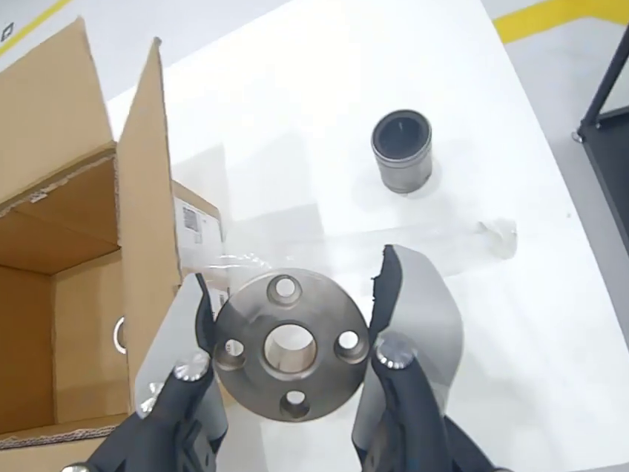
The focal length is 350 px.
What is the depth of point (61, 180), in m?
0.325
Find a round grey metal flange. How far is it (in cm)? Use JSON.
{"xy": [291, 378], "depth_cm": 11.1}
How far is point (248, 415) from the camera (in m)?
0.391
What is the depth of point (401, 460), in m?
0.066
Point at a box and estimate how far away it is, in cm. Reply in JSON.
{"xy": [1, 375], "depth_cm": 43.0}
